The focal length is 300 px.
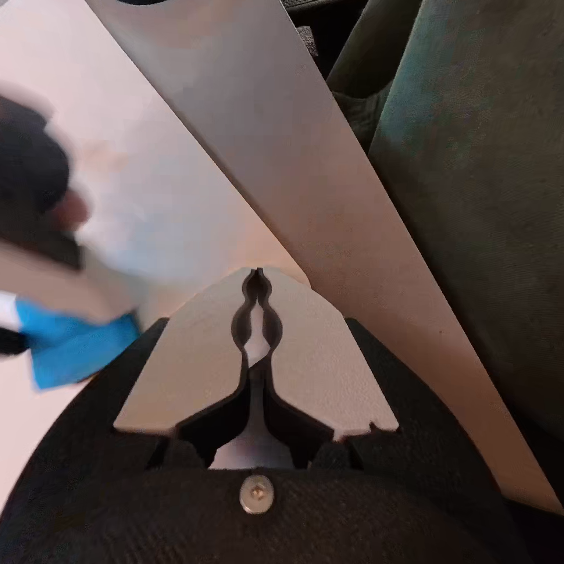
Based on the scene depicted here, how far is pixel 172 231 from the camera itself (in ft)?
0.52

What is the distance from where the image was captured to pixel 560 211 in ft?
0.32

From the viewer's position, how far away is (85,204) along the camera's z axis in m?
0.11

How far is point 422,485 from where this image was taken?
5.6 cm

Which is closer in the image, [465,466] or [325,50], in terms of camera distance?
[465,466]

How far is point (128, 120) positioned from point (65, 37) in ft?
0.30

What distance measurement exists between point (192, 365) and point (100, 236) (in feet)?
0.42

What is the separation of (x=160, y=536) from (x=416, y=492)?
44 mm

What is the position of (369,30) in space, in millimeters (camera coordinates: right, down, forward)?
(58, -172, 215)

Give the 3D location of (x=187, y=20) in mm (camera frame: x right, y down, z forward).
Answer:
(-62, -166, 189)

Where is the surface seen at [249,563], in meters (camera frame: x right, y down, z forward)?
(-0.005, 0.041, 0.041)

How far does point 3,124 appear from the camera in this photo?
69 mm

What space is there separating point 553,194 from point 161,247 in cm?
16.1

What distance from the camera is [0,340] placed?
0.12 m

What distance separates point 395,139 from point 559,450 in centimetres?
14.5

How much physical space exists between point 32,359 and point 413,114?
8.19 inches

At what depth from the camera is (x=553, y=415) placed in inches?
4.56

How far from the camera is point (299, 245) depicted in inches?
5.96

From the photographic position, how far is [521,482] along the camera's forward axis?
4.77 inches
